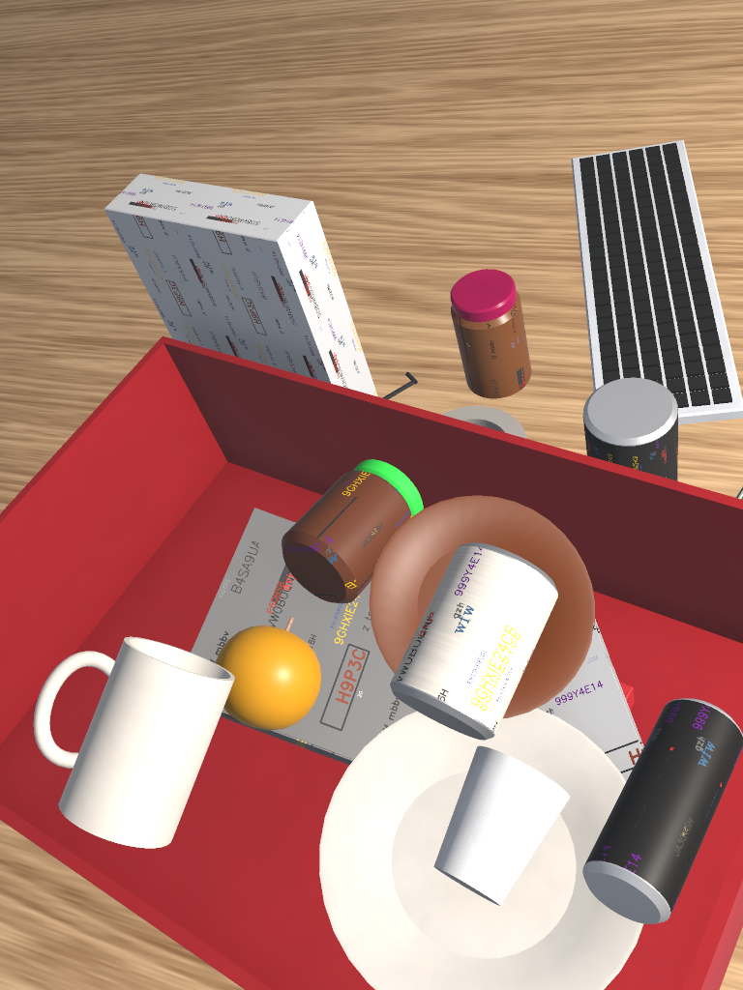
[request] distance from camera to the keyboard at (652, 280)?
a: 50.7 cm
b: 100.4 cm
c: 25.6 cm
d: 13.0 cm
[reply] b
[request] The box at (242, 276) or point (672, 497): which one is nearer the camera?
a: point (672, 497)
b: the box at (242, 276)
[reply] a
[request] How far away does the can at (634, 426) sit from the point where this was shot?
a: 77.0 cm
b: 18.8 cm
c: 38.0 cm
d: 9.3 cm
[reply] a
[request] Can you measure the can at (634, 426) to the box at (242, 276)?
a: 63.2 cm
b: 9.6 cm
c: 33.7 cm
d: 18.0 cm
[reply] c
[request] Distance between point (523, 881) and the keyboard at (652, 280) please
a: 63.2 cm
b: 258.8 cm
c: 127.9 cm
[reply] a
